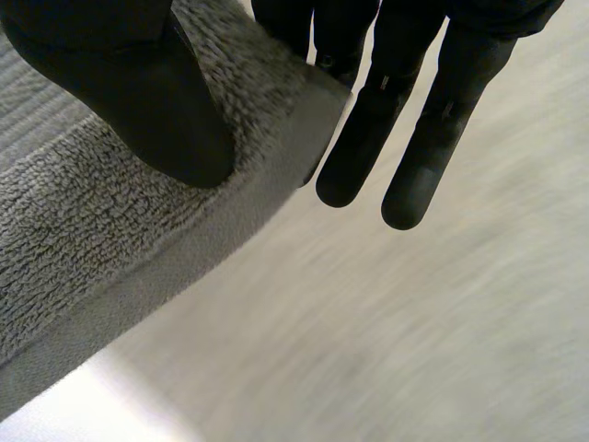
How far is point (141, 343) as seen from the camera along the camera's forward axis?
0.531 m

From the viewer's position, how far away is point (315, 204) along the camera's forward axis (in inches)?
18.06

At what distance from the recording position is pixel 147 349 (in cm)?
53.1
